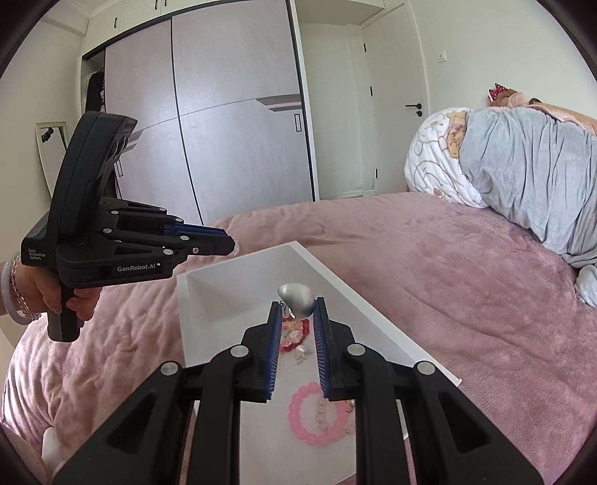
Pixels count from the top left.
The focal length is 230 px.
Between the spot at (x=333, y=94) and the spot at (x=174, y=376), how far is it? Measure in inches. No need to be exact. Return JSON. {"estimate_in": 100}
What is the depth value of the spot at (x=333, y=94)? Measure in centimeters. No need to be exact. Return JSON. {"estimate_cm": 196}
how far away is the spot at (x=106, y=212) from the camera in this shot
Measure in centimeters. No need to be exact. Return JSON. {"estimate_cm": 14}
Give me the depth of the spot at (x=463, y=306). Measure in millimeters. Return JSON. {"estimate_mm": 308}
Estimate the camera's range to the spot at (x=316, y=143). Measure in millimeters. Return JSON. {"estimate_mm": 2179}
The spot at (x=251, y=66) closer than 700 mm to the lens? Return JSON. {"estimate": false}
